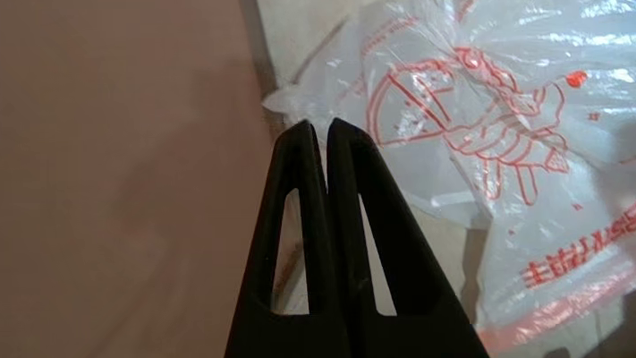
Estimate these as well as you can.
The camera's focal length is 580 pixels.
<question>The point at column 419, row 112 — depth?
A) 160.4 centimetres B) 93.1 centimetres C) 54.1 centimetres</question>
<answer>C) 54.1 centimetres</answer>
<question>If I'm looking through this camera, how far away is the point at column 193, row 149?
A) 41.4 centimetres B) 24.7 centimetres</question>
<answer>A) 41.4 centimetres</answer>
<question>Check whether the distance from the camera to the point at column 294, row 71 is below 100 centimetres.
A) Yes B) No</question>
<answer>A) Yes</answer>
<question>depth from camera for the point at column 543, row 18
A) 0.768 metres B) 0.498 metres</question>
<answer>B) 0.498 metres</answer>
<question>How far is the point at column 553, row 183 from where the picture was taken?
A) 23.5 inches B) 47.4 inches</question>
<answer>A) 23.5 inches</answer>
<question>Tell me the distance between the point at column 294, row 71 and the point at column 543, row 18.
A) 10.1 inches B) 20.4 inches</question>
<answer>A) 10.1 inches</answer>
